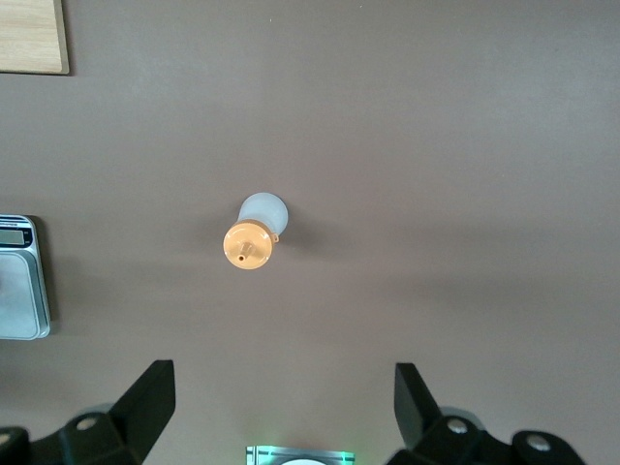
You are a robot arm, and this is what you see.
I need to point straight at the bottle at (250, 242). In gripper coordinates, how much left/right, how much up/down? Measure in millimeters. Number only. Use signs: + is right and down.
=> (-53, -23)
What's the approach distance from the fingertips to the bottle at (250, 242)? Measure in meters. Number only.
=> 0.241
